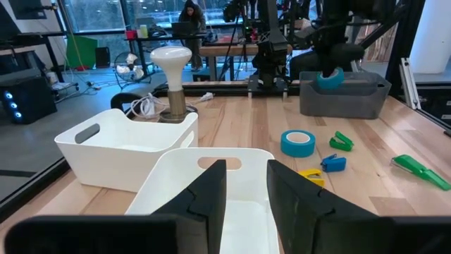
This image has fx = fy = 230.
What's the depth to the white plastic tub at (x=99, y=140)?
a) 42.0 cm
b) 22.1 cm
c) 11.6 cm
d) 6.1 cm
a
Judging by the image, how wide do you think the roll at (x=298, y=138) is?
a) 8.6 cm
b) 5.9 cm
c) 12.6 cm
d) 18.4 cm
b
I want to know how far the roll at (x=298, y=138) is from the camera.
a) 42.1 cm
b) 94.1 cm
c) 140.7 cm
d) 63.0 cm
a
